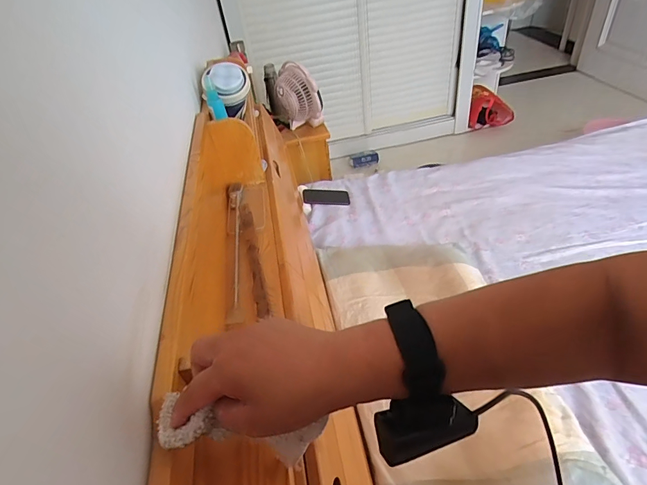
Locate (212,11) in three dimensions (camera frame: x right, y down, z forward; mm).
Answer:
(-477, -988, 1704)

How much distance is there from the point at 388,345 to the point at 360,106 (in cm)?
216.4

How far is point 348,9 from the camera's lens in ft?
6.47

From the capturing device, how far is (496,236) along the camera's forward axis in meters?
1.16

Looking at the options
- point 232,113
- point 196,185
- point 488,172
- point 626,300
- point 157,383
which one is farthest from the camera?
point 488,172

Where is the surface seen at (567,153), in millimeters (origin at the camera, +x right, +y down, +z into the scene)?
(862, -315, 1408)

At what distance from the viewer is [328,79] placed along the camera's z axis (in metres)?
2.20

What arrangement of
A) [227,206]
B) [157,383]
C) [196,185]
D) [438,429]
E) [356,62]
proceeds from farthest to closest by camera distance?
[356,62]
[227,206]
[196,185]
[157,383]
[438,429]

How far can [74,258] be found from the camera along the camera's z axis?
52.78 inches

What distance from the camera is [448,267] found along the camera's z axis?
97.9cm

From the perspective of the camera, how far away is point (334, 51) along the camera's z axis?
2.17 m

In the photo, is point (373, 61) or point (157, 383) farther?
point (373, 61)

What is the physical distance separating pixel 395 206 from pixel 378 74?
3.955ft

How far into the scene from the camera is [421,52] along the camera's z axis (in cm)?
214.8

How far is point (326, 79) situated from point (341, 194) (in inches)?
45.47

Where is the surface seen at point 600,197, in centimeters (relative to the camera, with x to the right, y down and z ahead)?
(87.0, -14.0, 125.0)

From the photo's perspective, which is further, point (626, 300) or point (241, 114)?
point (241, 114)

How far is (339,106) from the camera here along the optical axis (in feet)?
7.40

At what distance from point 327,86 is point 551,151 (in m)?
1.26

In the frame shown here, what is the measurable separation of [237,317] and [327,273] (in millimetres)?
445

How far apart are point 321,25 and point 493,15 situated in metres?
0.91

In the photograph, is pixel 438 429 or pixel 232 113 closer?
pixel 438 429

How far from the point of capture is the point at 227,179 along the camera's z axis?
0.85 m
